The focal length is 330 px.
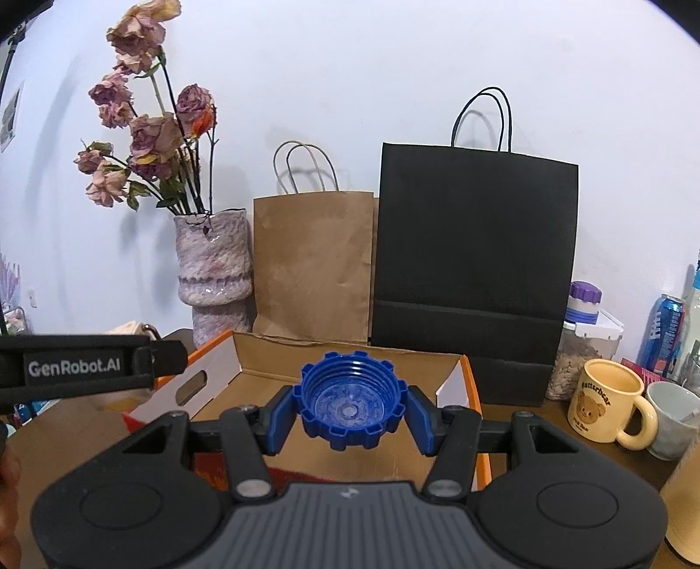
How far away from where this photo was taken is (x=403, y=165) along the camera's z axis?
0.363m

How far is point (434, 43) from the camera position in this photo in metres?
0.370

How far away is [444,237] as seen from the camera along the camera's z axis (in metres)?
0.374

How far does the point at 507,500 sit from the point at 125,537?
0.225ft

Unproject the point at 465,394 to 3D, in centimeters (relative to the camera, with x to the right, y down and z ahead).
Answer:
(12.2, 8.3, 32.8)

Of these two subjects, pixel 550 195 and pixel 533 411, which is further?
pixel 533 411

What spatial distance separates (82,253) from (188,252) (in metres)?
0.633

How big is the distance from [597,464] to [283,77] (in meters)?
0.628

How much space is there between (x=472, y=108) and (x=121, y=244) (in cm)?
83.2

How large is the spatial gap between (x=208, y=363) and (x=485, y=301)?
0.365m

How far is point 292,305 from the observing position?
19.84 inches

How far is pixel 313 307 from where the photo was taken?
1.601 ft

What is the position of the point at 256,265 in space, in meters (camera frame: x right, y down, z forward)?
(-0.161, -0.086, 0.527)

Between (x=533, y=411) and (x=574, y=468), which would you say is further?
(x=533, y=411)

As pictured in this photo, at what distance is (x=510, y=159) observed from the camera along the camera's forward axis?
323 mm

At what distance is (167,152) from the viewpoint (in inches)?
13.99

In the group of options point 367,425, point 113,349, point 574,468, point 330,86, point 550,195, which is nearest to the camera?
point 574,468

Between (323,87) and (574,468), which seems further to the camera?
(323,87)

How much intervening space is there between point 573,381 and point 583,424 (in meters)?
0.081

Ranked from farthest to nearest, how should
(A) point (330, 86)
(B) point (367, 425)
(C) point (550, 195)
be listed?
(A) point (330, 86), (C) point (550, 195), (B) point (367, 425)

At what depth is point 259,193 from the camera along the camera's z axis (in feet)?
1.747

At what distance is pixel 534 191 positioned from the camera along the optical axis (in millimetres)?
324

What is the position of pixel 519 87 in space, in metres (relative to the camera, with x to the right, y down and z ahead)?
(0.261, -0.356, 0.363)
